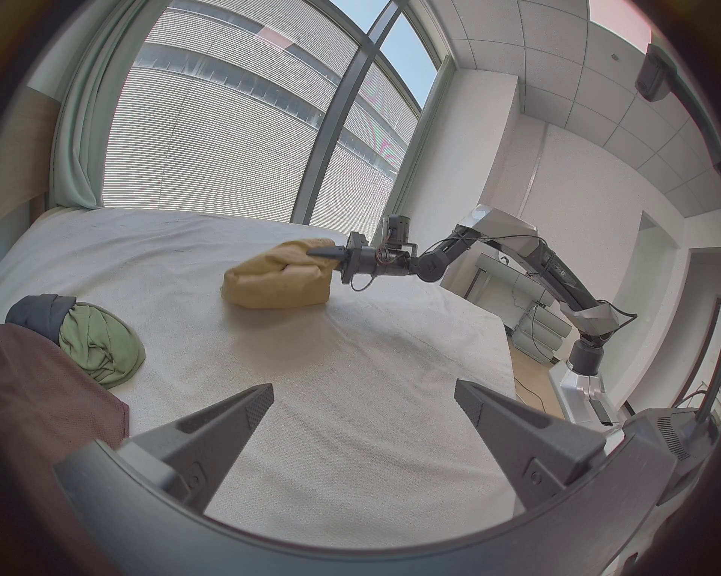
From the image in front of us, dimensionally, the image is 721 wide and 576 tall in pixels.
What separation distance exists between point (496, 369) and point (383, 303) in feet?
1.267

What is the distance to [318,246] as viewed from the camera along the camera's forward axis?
1.235ft

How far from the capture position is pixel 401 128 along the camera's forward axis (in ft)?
5.290

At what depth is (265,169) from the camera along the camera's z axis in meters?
1.075

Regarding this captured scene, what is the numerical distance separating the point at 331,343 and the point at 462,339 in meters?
0.428

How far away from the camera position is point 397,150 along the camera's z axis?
5.662 feet

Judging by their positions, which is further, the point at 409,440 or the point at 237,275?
the point at 237,275

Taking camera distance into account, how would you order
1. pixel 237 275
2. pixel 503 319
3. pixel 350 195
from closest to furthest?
pixel 237 275 < pixel 350 195 < pixel 503 319

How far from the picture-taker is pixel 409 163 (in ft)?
5.827

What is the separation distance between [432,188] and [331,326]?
6.618 ft

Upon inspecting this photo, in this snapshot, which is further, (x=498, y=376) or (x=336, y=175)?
(x=336, y=175)

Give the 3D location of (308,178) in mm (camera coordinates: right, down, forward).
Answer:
(-391, -829, 1320)

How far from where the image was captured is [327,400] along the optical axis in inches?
9.38

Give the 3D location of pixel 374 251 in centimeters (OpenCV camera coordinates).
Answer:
(2.9, -7.7, 39.5)

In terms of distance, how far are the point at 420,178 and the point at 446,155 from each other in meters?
0.387

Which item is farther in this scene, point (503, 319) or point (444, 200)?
point (503, 319)

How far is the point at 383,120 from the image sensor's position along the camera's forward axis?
4.654 feet

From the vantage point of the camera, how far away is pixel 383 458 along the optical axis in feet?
0.601

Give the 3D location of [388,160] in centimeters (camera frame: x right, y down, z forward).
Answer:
(27.4, -127.5, 171.2)

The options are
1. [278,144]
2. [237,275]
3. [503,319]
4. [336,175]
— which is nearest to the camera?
[237,275]

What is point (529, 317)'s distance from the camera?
5.826ft

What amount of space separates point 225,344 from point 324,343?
166 mm

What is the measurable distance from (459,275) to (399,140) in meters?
1.755
